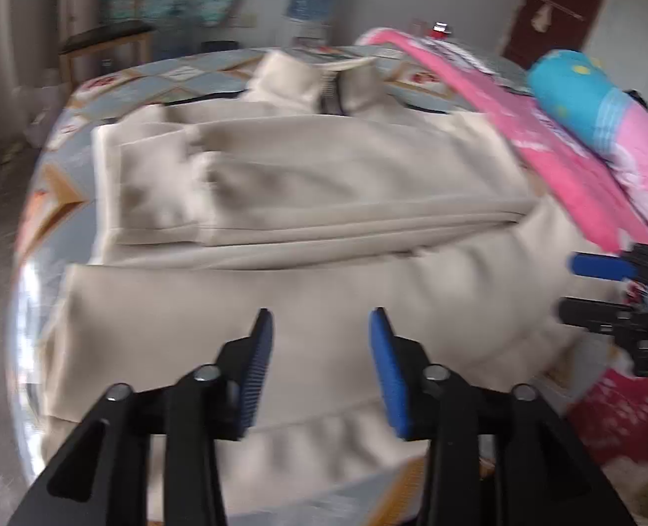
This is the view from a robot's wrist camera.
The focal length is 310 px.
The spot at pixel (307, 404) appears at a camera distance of 6 in.
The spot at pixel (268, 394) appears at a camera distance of 6 in.
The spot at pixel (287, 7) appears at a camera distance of 54 in.
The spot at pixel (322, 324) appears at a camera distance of 7 in.
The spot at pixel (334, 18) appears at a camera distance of 61 in.
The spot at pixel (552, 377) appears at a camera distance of 7 in.
